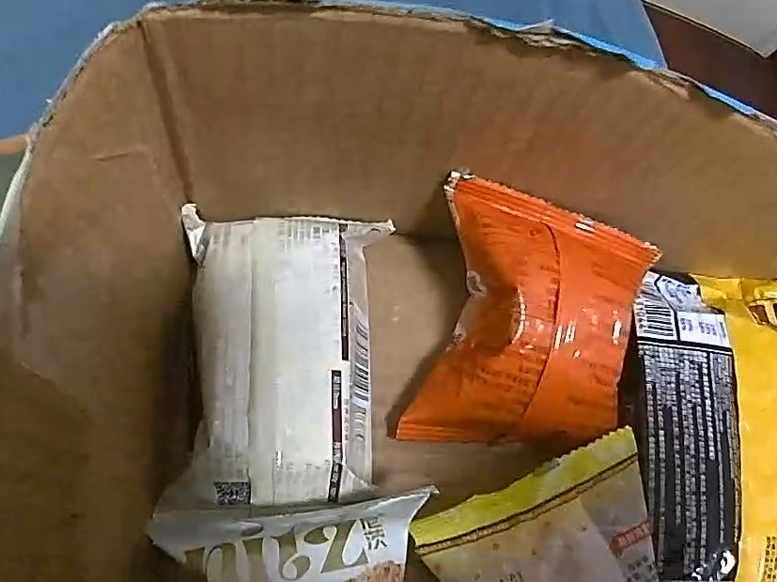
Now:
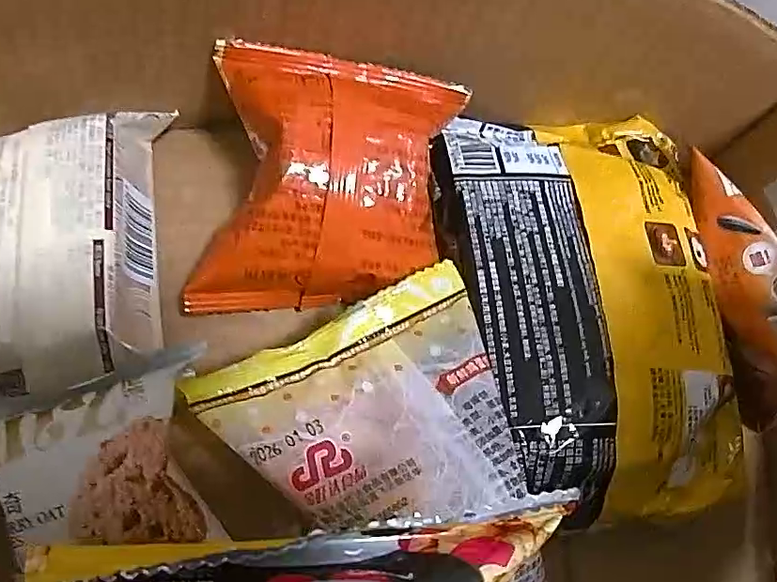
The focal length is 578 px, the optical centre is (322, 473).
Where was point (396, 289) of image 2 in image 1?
[586, 450]
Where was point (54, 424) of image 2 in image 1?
[300, 556]
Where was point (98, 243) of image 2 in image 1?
[336, 374]
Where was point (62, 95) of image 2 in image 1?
[279, 184]
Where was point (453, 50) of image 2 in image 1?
[654, 213]
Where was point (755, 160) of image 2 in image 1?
out of view
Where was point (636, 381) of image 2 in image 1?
[755, 548]
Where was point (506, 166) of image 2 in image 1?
[682, 333]
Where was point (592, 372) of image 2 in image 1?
[724, 539]
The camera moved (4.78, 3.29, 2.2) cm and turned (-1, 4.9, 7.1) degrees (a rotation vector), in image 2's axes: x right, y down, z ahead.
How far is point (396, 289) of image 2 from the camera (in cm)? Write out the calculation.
In image 1: (586, 450)
Lens distortion: too large to triangulate
Depth by eye: about 15.6 cm
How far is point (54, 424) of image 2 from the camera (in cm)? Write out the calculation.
In image 1: (300, 556)
Lens distortion: too large to triangulate
Depth by eye: about 13.0 cm
